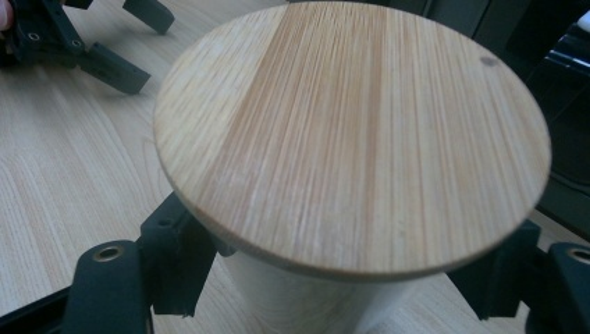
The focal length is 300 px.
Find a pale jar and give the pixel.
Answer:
(306, 298)

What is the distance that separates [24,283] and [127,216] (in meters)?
0.05

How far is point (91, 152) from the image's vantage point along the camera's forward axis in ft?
0.61

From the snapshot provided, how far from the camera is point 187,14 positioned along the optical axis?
1.029 ft

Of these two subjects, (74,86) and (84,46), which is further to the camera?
(74,86)

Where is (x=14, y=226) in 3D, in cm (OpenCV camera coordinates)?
(-14.1, 3.0, 15.1)

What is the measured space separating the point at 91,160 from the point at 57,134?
39 millimetres

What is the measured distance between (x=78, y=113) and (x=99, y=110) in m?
0.01

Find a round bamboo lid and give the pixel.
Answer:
[352, 131]

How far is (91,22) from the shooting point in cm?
29.5

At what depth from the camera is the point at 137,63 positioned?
251 millimetres

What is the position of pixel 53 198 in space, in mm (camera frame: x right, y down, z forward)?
(-131, 17, 163)

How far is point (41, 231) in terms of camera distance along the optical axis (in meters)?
0.15

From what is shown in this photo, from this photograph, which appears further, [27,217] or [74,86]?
[74,86]

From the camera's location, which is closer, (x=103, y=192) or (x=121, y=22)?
(x=103, y=192)

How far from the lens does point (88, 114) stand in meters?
0.21

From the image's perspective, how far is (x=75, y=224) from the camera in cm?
15.2

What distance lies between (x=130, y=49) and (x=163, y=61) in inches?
1.55

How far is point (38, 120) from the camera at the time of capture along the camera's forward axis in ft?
0.67
